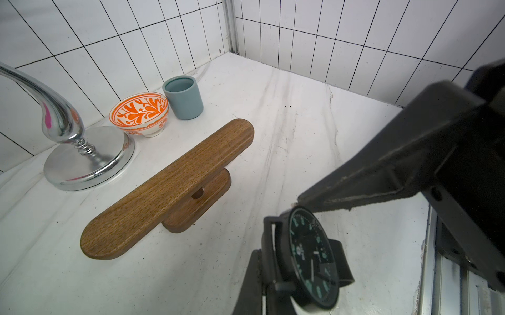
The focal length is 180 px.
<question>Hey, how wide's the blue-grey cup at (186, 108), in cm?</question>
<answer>7.1</answer>
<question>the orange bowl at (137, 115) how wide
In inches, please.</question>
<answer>4.4</answer>
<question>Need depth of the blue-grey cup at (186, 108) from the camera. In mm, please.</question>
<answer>419</answer>
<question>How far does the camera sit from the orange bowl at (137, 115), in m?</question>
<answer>0.403</answer>
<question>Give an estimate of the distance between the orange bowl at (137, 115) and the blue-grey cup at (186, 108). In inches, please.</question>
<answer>4.3</answer>
